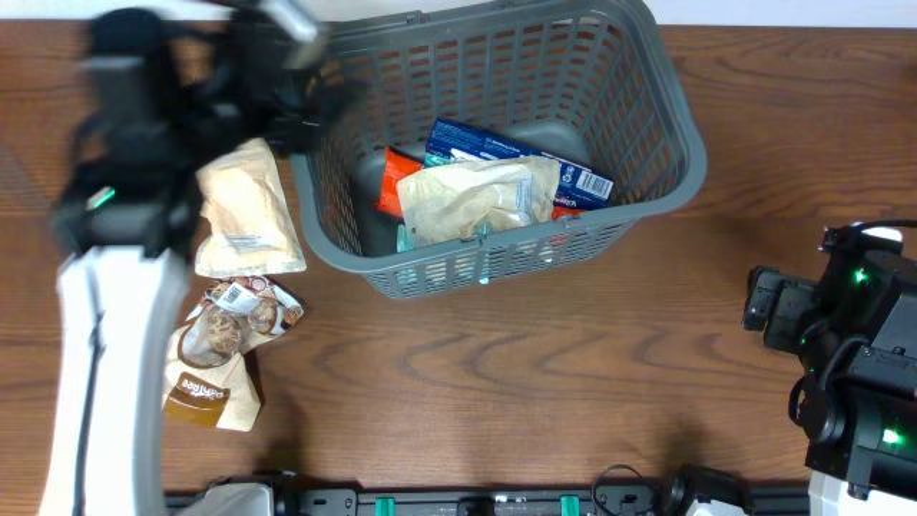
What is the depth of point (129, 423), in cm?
39.3
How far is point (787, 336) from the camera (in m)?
0.603
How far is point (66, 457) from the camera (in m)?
0.385
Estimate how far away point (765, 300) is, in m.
0.619
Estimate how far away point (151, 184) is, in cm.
43.3
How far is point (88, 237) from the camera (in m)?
0.419
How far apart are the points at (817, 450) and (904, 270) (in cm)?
14.4
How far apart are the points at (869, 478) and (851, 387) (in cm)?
5.8
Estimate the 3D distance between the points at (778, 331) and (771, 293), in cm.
3.7
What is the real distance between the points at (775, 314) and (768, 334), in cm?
2.1
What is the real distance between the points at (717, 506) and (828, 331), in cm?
24.0
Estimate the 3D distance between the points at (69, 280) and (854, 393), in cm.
51.6
